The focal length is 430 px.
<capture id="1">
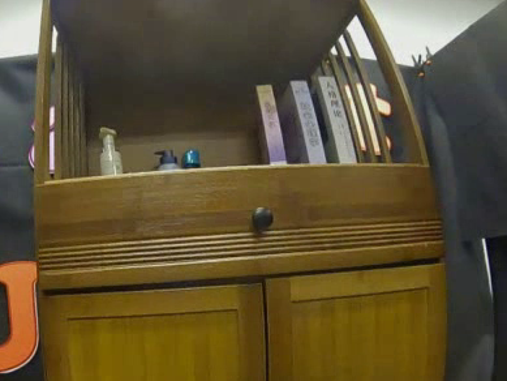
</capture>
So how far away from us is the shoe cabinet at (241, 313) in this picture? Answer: Approximately 45.9 cm.
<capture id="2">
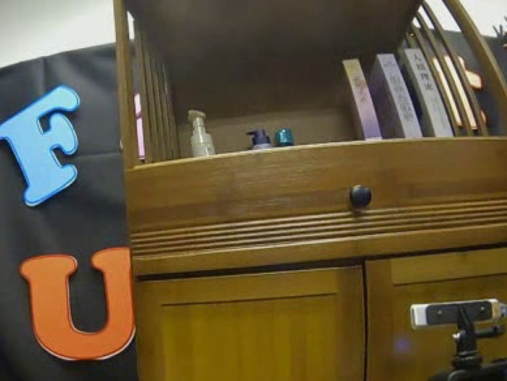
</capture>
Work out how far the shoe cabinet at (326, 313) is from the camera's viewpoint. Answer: Approximately 44.1 cm.
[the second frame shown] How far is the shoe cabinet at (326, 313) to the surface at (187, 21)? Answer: Approximately 61.0 cm.
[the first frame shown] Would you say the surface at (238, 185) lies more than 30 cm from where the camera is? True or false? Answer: True.
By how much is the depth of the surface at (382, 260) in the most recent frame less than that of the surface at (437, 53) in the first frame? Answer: 84.0 cm.
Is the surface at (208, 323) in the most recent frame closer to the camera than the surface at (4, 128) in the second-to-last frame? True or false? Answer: True.
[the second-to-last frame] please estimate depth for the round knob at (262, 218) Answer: Approximately 48.4 cm.
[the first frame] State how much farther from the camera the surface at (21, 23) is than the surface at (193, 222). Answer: Approximately 86.9 cm.
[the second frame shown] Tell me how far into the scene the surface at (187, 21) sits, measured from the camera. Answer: Approximately 72.0 cm.
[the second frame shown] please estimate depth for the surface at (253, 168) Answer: Approximately 48.1 cm.
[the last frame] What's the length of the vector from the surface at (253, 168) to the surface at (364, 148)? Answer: Approximately 13.5 cm.
